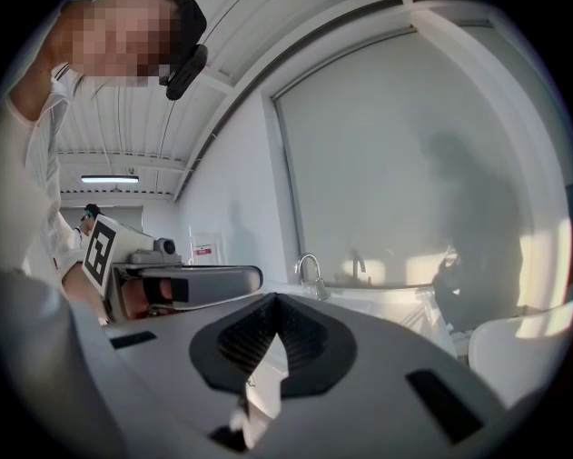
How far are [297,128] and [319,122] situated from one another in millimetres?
183

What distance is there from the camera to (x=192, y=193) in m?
2.12

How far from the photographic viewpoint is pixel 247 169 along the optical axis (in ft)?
3.43

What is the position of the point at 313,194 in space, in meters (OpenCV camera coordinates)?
(0.173, -0.225, 0.849)

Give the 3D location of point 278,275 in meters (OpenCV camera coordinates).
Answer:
(-0.054, 0.307, 0.882)

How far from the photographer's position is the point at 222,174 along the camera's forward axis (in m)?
1.34

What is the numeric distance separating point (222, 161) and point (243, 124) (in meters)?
0.47

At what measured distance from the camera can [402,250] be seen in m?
0.55

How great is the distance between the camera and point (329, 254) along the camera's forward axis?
2.605ft

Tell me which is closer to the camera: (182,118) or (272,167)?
(272,167)

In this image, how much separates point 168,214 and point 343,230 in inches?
159.19

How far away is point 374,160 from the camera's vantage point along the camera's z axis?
24.06 inches

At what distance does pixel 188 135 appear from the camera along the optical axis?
1451 mm

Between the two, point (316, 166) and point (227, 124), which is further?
point (227, 124)

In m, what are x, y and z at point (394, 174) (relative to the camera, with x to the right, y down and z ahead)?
(0.536, -0.275, 0.555)

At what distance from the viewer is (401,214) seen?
1.798ft

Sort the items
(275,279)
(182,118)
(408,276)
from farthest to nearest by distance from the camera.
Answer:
1. (182,118)
2. (275,279)
3. (408,276)

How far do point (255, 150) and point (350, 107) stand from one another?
2.419 ft

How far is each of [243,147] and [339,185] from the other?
884 millimetres

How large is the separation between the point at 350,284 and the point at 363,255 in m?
0.19

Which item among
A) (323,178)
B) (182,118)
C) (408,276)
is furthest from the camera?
(182,118)

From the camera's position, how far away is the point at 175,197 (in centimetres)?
292.0

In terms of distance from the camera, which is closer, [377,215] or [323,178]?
[377,215]
